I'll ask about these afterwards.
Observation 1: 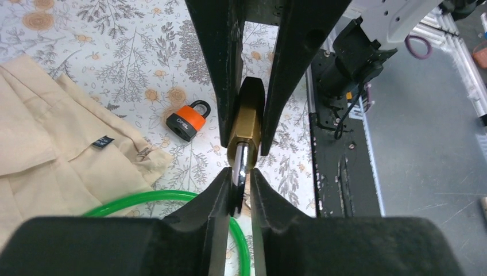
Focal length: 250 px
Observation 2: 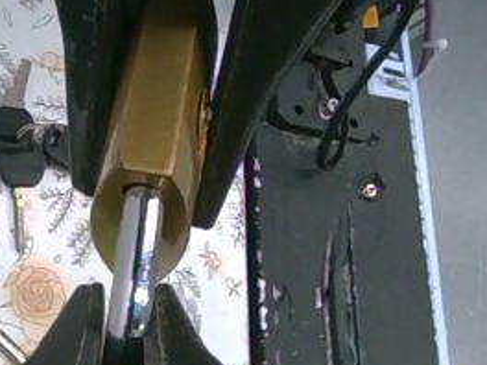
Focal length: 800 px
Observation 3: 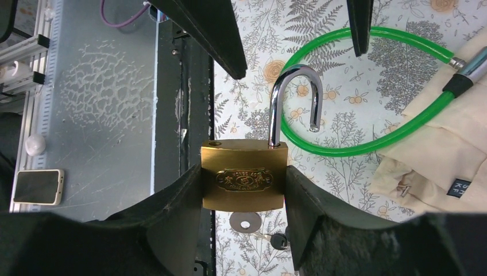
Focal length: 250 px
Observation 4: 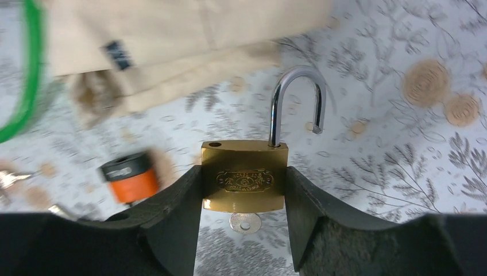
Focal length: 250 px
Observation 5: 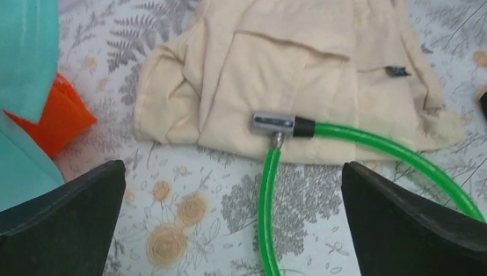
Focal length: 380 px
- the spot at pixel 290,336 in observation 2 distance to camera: 42.2 cm
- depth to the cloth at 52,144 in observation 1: 27.5 cm
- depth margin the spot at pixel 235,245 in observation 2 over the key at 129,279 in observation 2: 30.2 cm
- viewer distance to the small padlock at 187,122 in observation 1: 36.1 cm
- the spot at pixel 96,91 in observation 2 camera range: 14.2 cm
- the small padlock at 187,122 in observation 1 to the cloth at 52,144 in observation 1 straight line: 16.2 cm
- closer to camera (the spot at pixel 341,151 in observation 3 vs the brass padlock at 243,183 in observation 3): the brass padlock at 243,183 in observation 3
